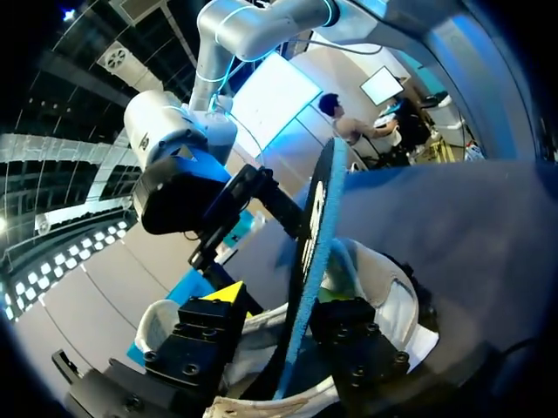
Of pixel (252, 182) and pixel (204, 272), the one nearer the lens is pixel (252, 182).
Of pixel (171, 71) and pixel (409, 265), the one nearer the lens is pixel (409, 265).
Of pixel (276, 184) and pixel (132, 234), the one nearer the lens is pixel (276, 184).
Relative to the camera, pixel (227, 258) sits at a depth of 1710 mm.
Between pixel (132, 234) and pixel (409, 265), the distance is 2876 mm.
